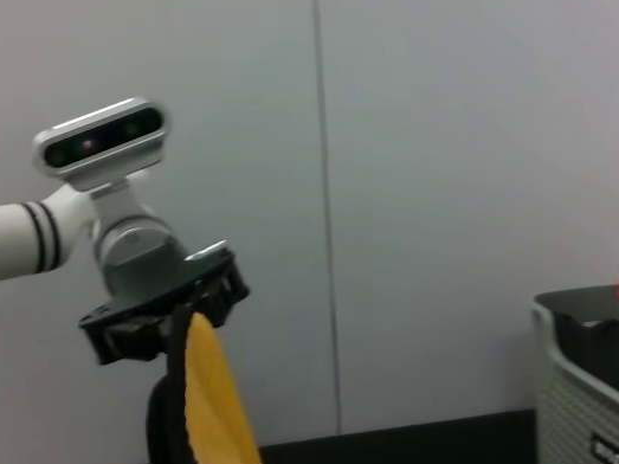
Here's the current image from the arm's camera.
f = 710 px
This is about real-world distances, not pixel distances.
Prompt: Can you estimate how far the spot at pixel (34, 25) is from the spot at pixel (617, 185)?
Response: roughly 68.9 cm

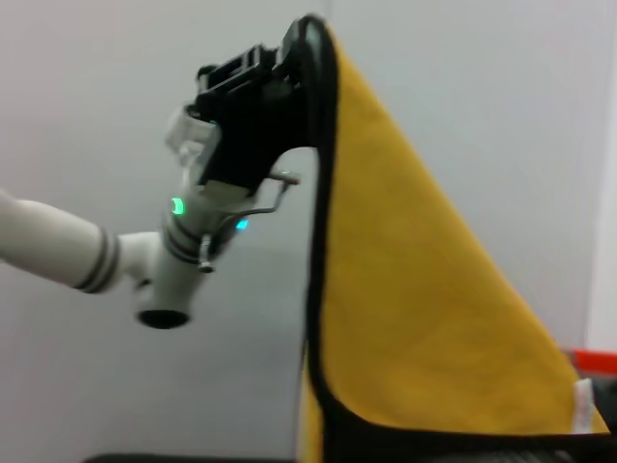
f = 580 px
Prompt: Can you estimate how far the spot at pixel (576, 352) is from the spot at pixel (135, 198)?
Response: roughly 53.5 cm

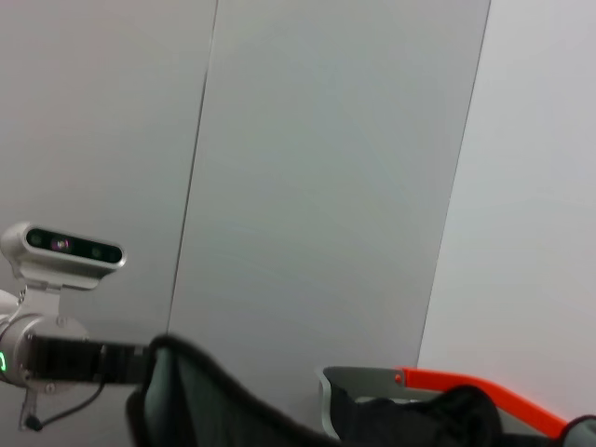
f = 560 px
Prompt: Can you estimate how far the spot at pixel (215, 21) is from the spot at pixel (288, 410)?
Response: roughly 54.3 cm

